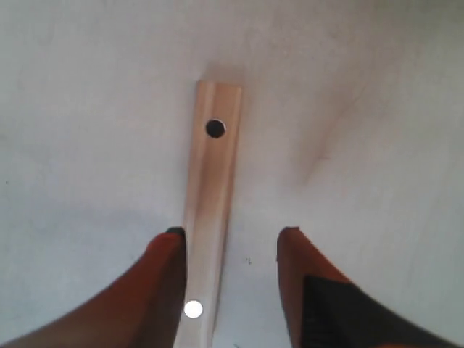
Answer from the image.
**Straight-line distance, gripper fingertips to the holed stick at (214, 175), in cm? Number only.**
3.7

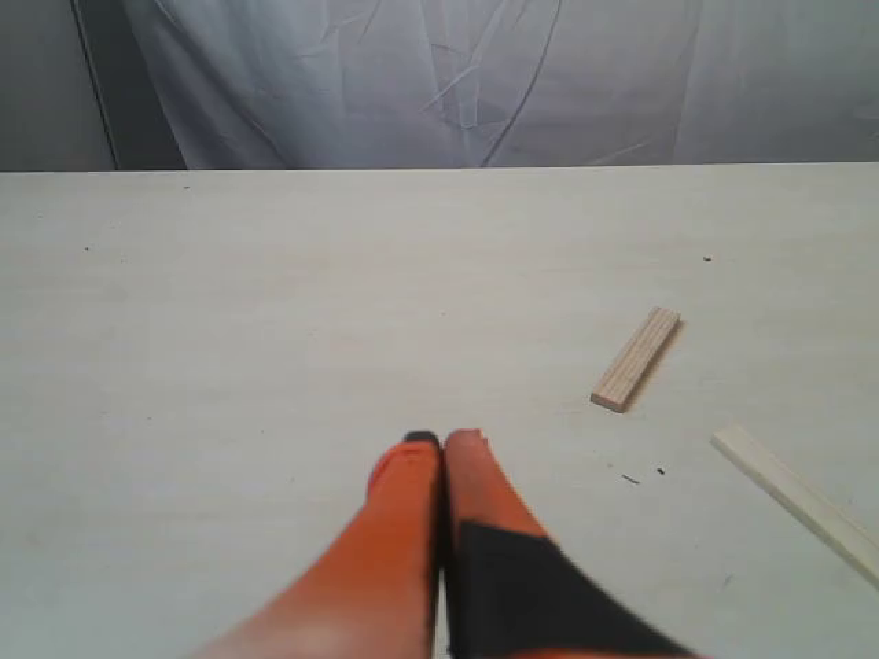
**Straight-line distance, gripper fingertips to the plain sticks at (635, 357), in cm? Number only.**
32.4

